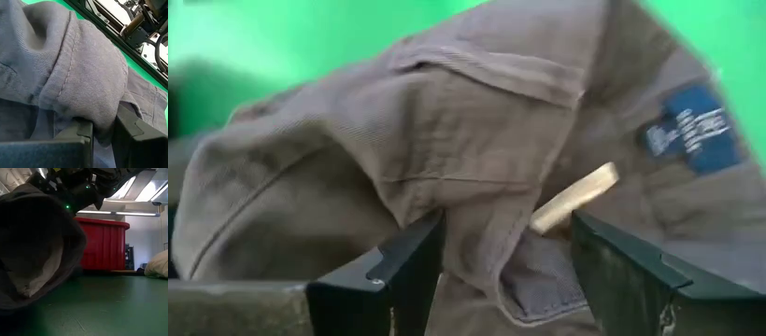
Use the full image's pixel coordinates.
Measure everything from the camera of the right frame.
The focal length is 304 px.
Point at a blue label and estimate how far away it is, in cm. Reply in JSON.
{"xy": [687, 131], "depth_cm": 14.7}
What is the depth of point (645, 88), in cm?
15.7
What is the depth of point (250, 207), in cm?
10.1
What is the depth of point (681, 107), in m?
0.148
